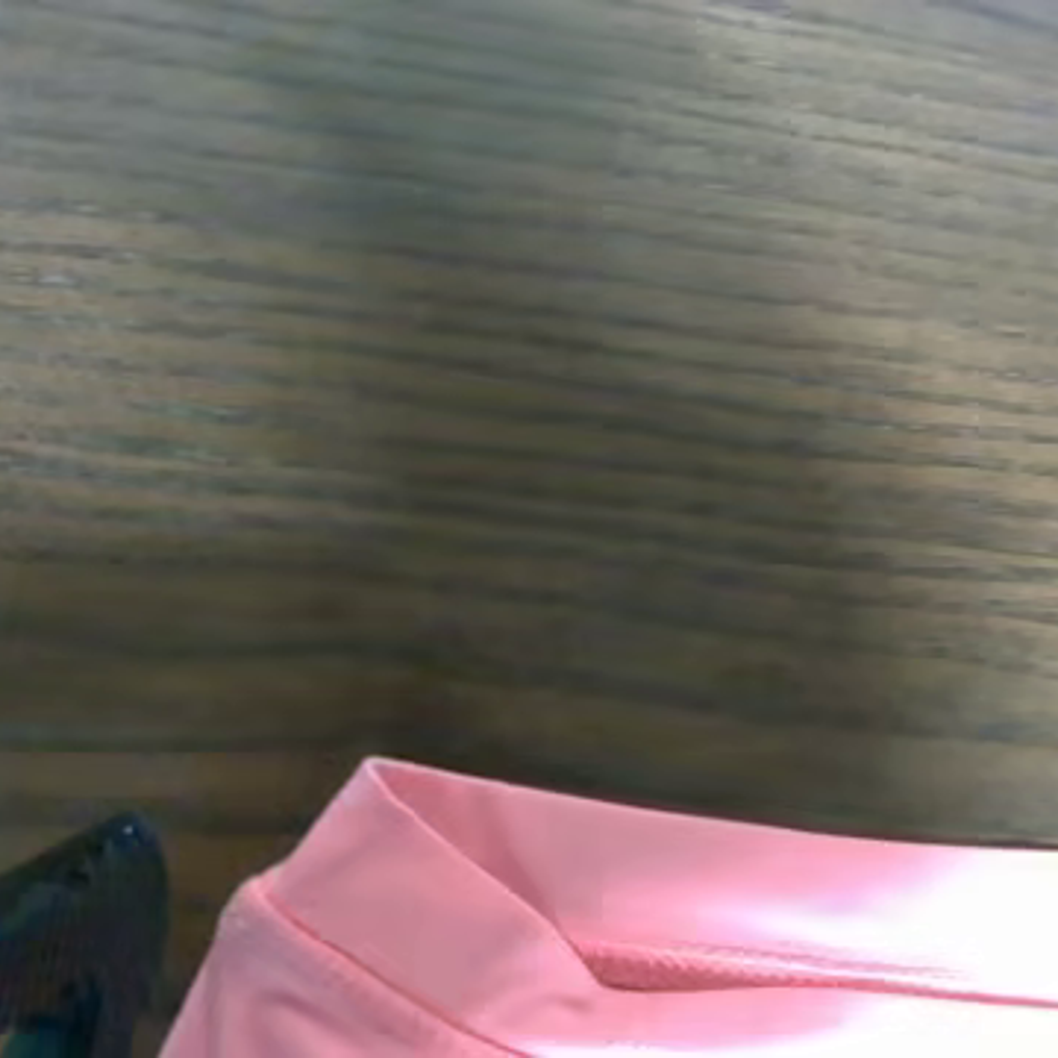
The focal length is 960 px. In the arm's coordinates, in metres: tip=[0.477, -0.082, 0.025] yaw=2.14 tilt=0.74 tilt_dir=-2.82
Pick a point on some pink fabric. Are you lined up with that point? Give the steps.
Pink fabric: at (489, 915)
Spot straight below the gripper: (546, 846)
Gap right in the picture ≈ -0.008 m
Gap up in the picture ≈ -0.008 m
Picture right, in the arm's axes = (cos(yaw), sin(yaw)) = (cos(2.14), sin(2.14)) = (-0.539, 0.842)
Picture up, in the arm's axes = (-sin(yaw), cos(yaw)) = (-0.842, -0.539)
Move = gap right * picture right + gap up * picture up = -0.008 * (-0.539, 0.842) + (-0.008) * (-0.842, -0.539) = (0.011, -0.002) m
Target = tip + move = (0.477, -0.082) + (0.011, -0.002) = (0.488, -0.084) m
Length of the move = sqrt(0.011^2 + (-0.002)^2) = 0.011 m
Lined up (within 0.02 m)? 0.011 < 0.02, so yes
